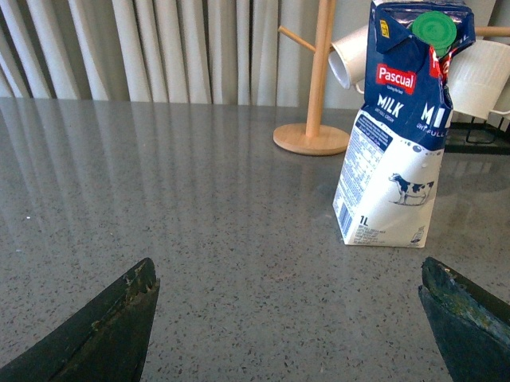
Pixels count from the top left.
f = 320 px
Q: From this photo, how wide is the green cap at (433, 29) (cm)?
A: 3.0 cm wide.
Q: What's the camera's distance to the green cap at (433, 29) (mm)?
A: 214 mm, roughly.
